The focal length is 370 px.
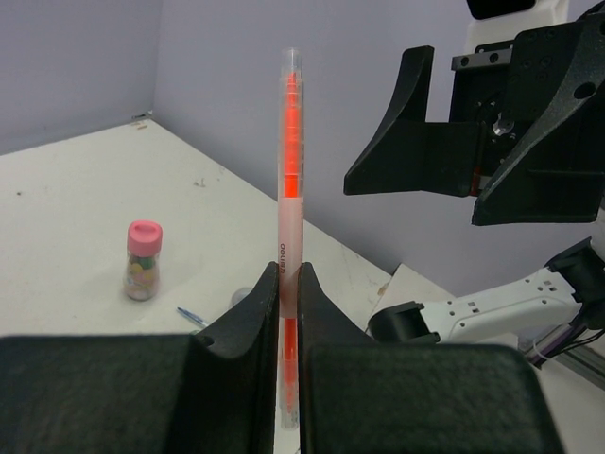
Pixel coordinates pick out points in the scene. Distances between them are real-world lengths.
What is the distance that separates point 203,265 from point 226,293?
0.07 meters

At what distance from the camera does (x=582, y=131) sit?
7.04 inches

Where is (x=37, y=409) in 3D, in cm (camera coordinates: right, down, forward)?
(-2.3, 1.5, 3.1)

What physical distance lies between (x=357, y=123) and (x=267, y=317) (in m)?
0.67

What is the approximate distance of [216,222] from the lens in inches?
28.08

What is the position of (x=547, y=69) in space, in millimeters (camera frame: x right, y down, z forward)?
(130, -87, 198)

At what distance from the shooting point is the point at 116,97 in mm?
843

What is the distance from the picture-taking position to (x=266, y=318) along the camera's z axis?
9.4cm

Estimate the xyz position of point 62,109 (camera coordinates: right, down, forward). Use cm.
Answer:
(-50.3, -24.7, 74.6)

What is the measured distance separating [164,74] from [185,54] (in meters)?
0.09

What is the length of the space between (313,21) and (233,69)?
0.695ft

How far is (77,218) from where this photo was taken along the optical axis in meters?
0.61

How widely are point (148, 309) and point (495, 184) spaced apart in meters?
0.50

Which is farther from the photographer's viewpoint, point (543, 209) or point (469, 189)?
point (469, 189)

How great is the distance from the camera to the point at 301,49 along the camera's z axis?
2.319ft

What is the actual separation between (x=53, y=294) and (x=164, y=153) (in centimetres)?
41.8

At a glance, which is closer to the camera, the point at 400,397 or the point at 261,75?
the point at 400,397

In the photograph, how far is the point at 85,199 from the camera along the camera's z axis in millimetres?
644

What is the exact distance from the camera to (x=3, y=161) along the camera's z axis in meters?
0.64

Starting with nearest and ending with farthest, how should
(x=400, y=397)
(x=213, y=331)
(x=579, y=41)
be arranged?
(x=400, y=397) → (x=213, y=331) → (x=579, y=41)

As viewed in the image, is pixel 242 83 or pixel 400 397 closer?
pixel 400 397

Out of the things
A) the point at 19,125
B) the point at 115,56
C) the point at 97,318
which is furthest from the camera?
the point at 115,56

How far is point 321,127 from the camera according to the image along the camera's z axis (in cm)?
75.4
